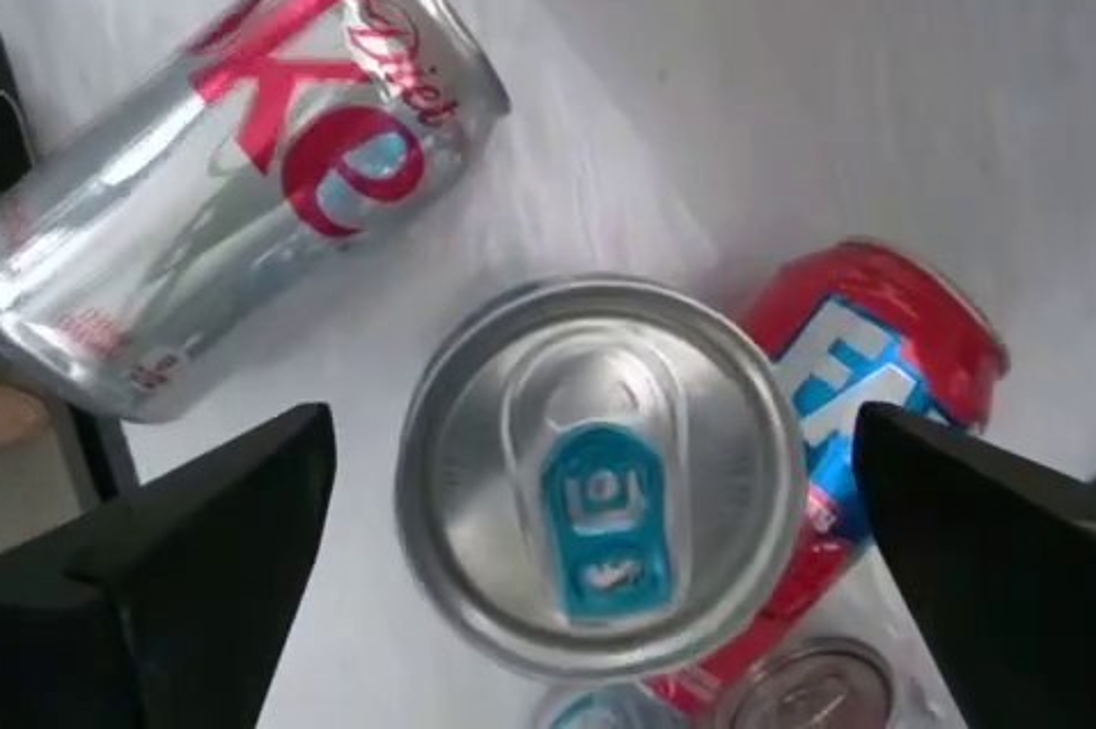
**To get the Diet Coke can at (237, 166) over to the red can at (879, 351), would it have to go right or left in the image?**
right

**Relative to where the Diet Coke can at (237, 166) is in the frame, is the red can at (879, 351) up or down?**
down

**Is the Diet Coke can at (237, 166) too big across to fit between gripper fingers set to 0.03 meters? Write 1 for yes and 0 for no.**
1

